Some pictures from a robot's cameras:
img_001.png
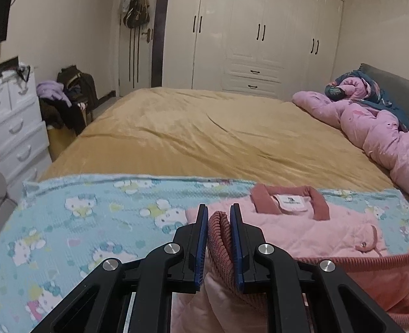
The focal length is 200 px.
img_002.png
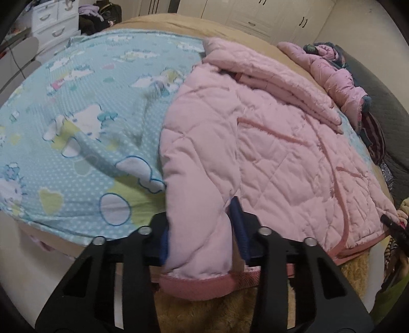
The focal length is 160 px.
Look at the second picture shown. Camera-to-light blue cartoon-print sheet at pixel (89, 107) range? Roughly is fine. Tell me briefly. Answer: Roughly 174 mm.
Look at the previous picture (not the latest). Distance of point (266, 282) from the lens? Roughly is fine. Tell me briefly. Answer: About 63 mm.
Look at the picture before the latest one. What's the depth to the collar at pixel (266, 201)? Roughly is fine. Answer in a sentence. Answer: It's 479 mm away.
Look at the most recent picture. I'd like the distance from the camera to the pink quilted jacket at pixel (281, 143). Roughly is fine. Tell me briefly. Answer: 201 mm.
